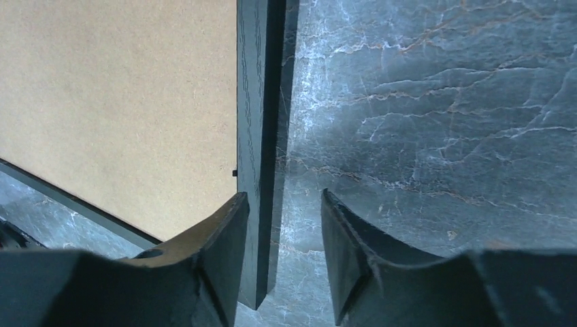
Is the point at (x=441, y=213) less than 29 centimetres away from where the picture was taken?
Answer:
Yes
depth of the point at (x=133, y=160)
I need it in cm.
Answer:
I'd estimate 21 centimetres.
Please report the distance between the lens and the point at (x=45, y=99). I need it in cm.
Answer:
Maybe 23 centimetres.
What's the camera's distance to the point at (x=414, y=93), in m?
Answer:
The camera is 0.12 metres from the point at (x=414, y=93).
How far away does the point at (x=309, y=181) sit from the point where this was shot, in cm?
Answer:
It's about 16 centimetres away.
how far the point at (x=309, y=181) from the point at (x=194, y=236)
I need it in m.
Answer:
0.08 metres
